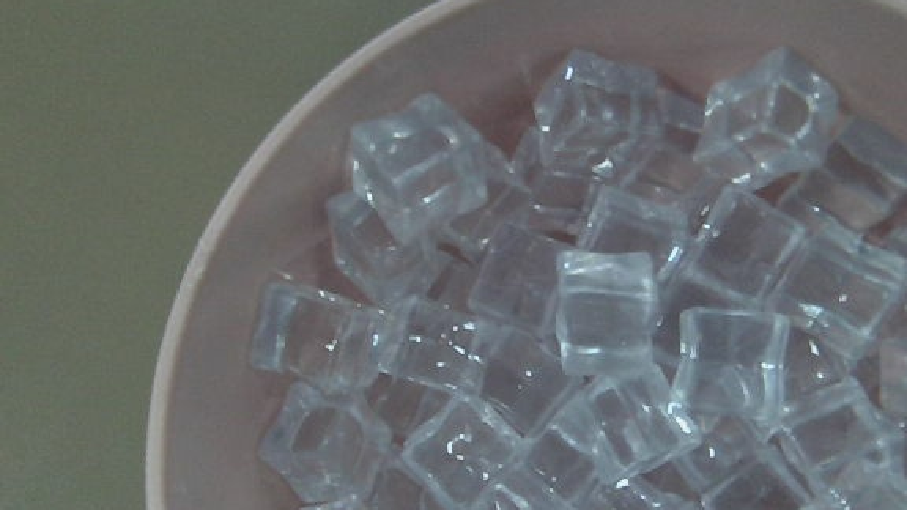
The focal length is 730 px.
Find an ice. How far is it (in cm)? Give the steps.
Location: (418, 161)
Edges: (359, 194), (483, 140)
Size in the image = √((483 - 359)² + (194 - 140)²) = 135 px
Physical size ≈ 3.0 cm
Depth = focal length · physical size / size in the image = 730 · 3.0 / 135 = 16.2 cm
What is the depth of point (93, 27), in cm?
24.6
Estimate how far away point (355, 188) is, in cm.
16.2
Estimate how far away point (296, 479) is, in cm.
17.6
